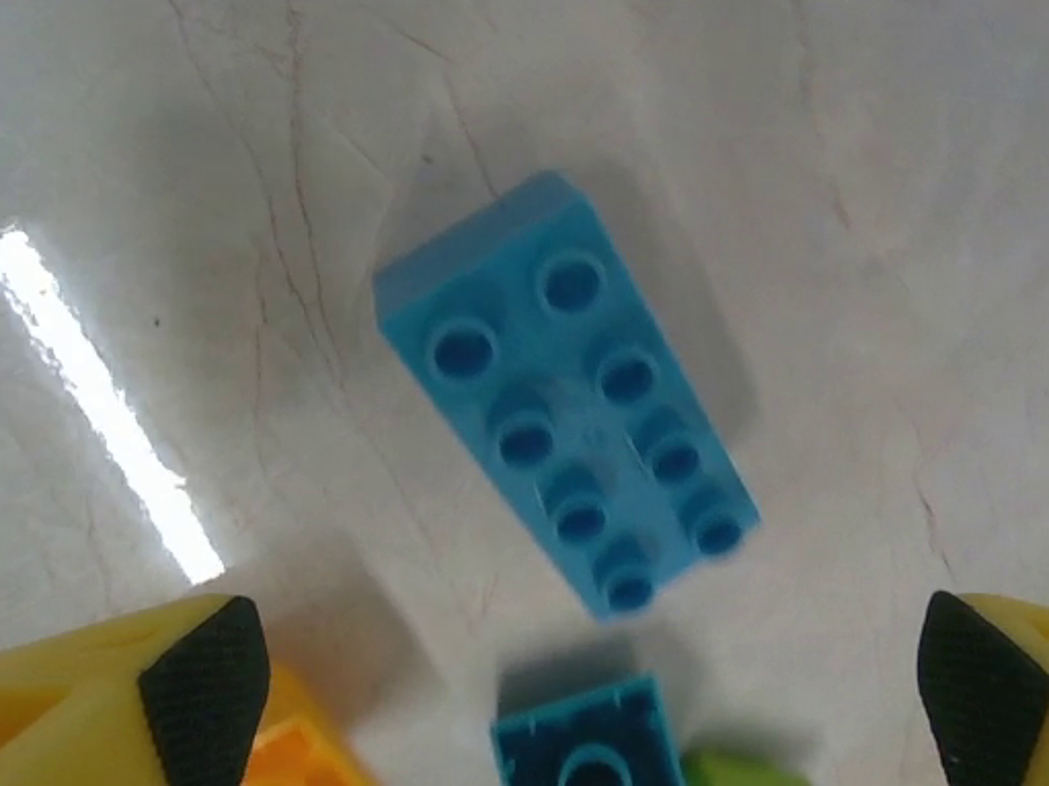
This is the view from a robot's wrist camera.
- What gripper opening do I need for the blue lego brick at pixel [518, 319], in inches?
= 1.2
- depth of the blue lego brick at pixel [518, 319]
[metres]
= 0.105
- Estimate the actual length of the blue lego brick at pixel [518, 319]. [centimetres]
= 6.4
